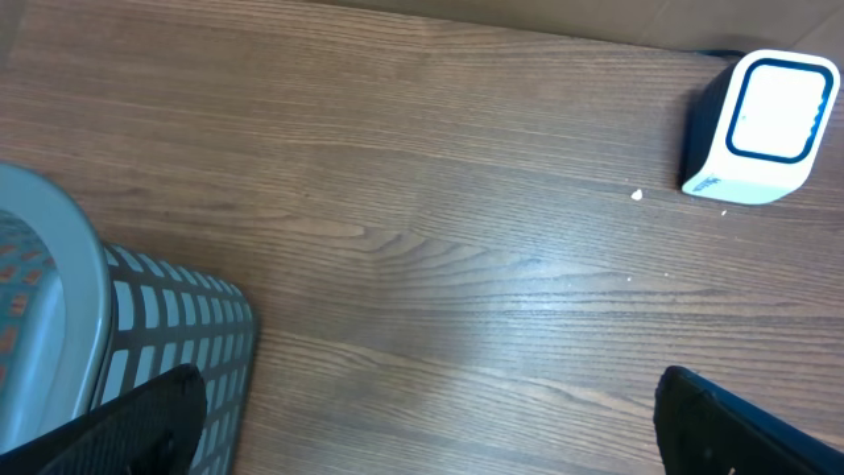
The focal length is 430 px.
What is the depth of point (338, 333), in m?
0.445
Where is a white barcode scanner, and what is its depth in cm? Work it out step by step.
Position in the image: (760, 118)
Edge pixels: (745, 204), (775, 50)
Span in the image = √((775 − 745)² + (204 − 50)²) = 157 px
Actual span ≈ 14.2 cm
Distance = focal length × actual span / span in the image = 430 × 14.2 / 157 = 38.9 cm
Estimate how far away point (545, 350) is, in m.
0.432
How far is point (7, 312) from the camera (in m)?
0.327
